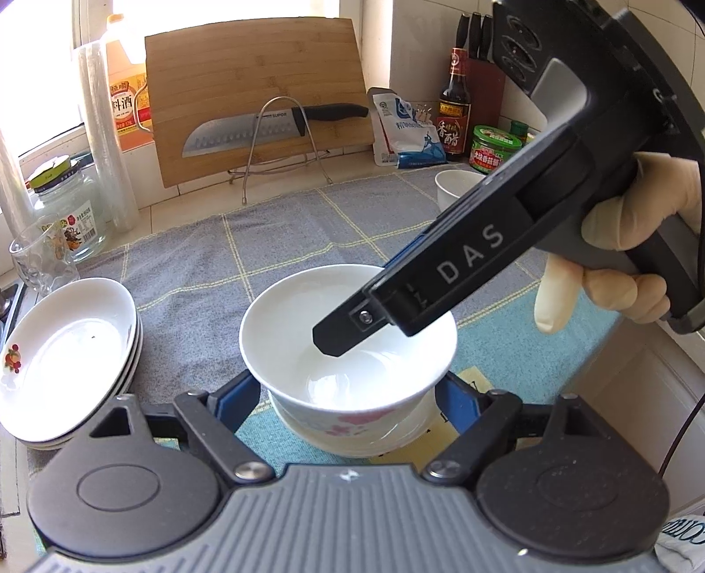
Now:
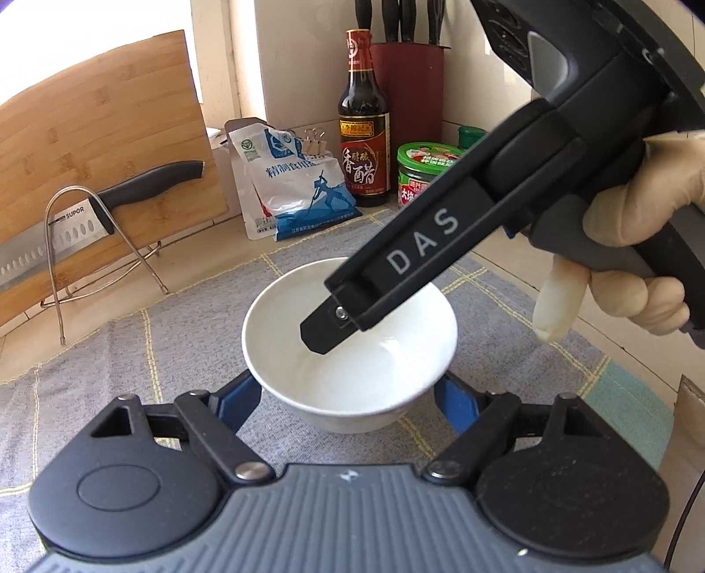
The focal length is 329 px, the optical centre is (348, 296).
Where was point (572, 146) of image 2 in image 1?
on the gripper
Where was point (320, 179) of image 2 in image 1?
[427, 136]
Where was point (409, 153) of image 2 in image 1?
[481, 130]
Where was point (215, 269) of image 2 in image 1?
[362, 176]
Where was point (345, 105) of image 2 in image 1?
[445, 94]
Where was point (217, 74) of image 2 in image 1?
hidden
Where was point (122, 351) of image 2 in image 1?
[311, 206]
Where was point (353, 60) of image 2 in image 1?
[454, 67]
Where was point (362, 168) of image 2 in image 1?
[451, 135]
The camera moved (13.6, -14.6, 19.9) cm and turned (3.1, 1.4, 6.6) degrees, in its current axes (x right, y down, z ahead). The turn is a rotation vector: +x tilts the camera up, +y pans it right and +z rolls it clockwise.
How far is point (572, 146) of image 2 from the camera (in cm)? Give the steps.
Match in image 1: it moves with the camera, so can't triangulate
Depth ~ 6.2 cm
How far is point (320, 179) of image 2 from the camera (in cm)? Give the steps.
Match in image 1: (427, 136)
Lens distortion: too large to triangulate
Depth ~ 38.2 cm
